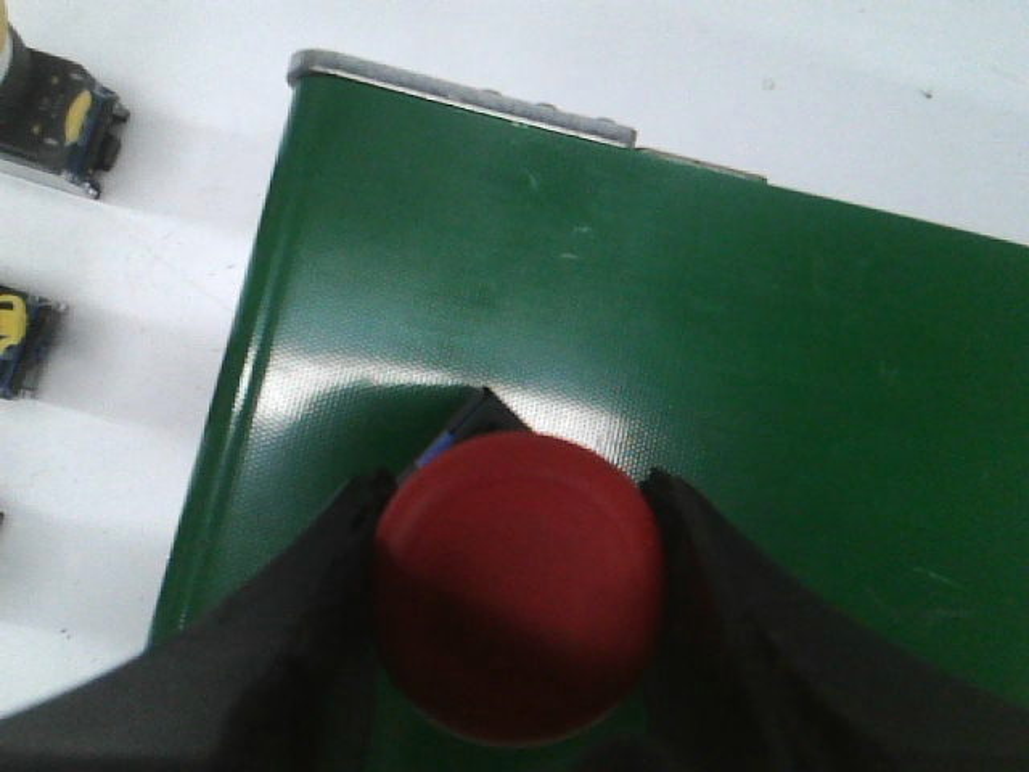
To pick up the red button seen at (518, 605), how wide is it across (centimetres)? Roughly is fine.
around 4 cm
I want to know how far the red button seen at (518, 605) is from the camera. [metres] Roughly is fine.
around 0.10 m
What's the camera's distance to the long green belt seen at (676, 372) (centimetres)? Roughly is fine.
around 18 cm
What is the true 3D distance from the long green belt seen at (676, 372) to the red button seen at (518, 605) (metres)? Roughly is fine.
around 0.09 m
